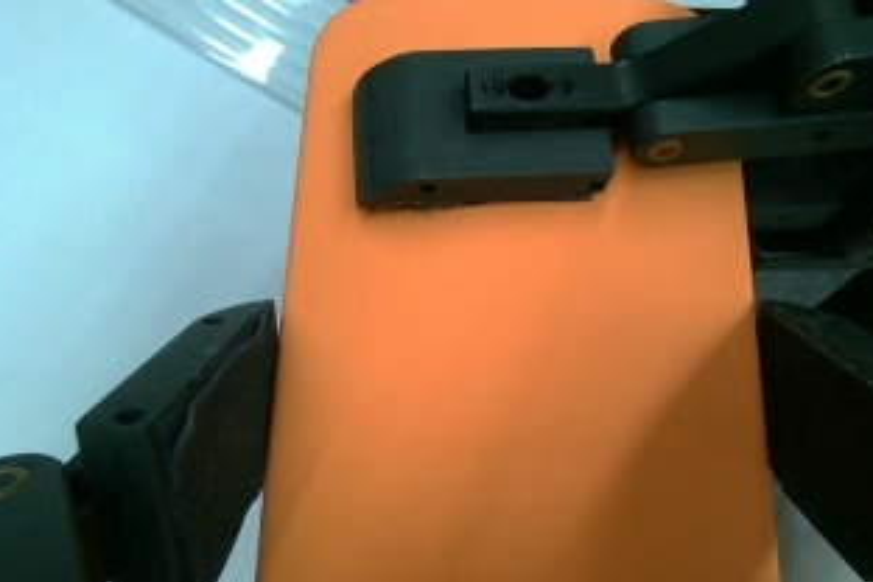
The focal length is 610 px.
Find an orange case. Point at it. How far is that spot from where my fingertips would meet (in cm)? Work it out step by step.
Where the fingertips would meet: pixel (529, 346), depth ≈ 11.2 cm
Orange case: pixel (519, 521), depth ≈ 8.0 cm
Ahead = object depth − fingertip depth = 8.0 − 11.2 = -3.2 cm
Right of the fingertips ≈ -0.4 cm
Down from the fingertips ≈ 2.2 cm
Total distance = √(ahead² + right² + down²) = √((-3.2)² + (-0.4)² + 2.2²) = 3.9 cm
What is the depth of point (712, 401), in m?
0.085
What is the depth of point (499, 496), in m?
0.081
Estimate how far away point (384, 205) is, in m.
0.090
